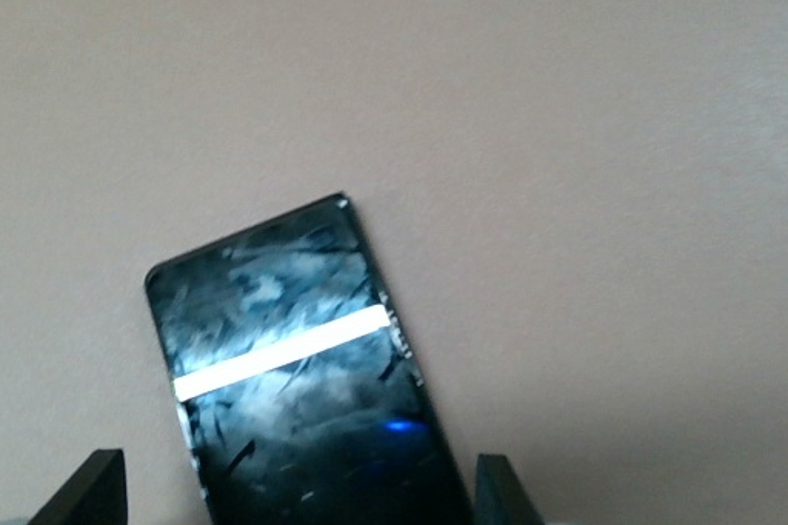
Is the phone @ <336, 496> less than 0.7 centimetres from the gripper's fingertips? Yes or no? no
